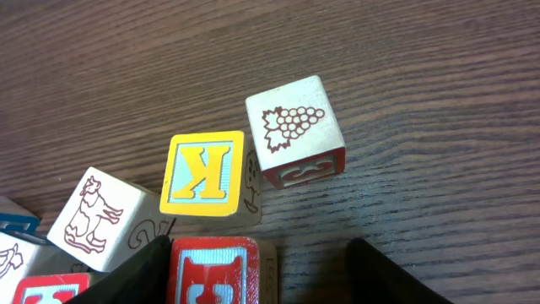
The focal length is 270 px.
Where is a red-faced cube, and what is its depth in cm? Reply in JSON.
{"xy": [299, 140], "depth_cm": 9.4}
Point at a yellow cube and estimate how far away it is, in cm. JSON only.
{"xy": [213, 180], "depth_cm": 9.5}
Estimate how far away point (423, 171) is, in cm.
10.9
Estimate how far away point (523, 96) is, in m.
0.11
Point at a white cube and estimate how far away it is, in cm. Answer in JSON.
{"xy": [111, 220], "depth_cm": 9.8}
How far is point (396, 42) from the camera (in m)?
0.13
